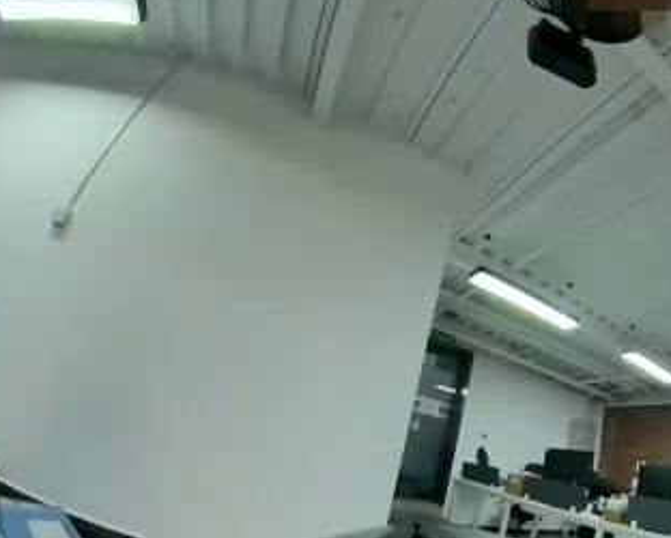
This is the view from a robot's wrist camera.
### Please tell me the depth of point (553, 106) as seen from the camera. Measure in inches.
Approximately 58 inches.

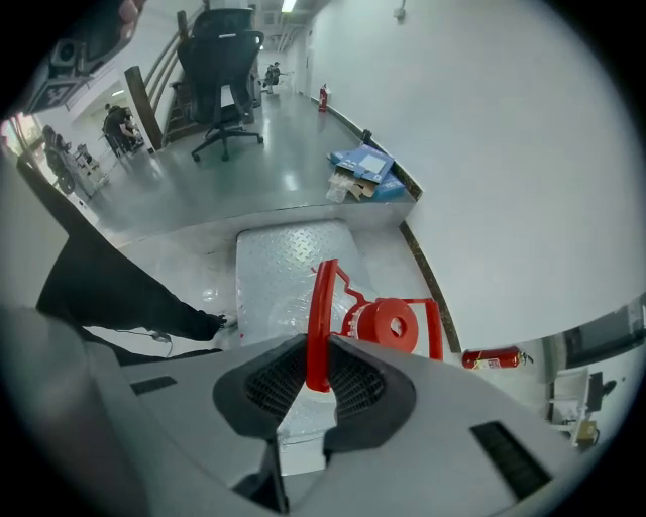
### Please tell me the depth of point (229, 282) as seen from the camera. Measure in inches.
Approximately 33 inches.

